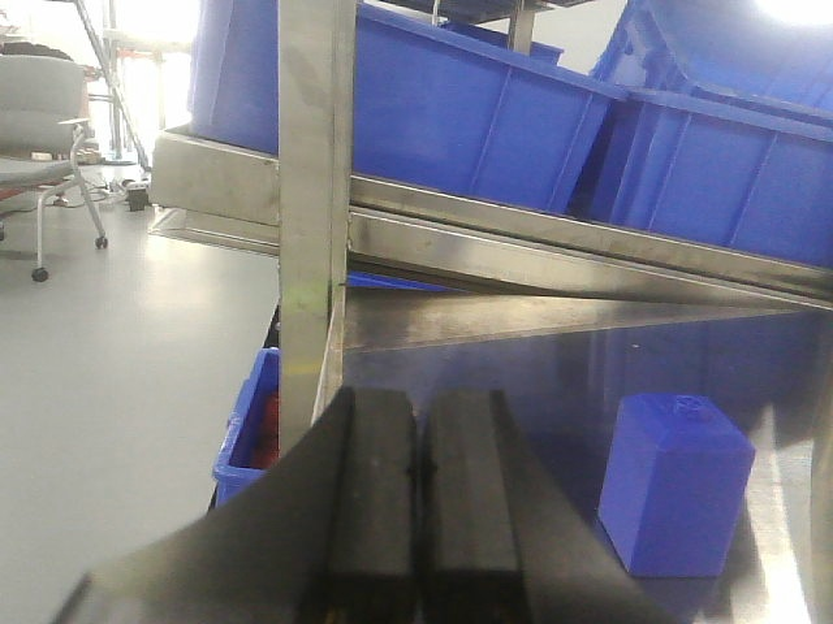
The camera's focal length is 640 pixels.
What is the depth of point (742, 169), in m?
0.689
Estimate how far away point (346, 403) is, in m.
0.106
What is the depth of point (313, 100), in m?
0.567
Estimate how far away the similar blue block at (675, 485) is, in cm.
29.2
